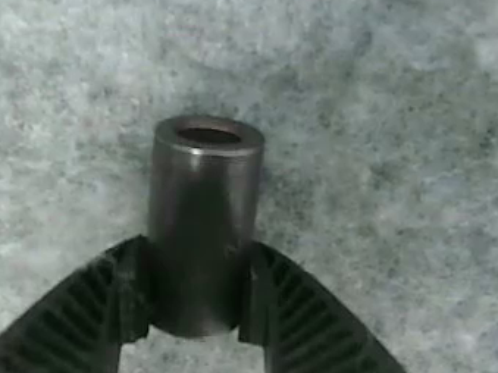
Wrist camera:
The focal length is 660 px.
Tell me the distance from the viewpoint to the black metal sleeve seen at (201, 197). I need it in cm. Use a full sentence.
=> The black metal sleeve seen at (201, 197) has a depth from the camera of 10.7 centimetres.
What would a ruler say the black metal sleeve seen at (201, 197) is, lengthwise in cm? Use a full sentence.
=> Tip to tip, the black metal sleeve seen at (201, 197) measures about 3.9 centimetres.
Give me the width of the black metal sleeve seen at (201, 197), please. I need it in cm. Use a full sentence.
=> The black metal sleeve seen at (201, 197) is approximately 1.8 centimetres in width.
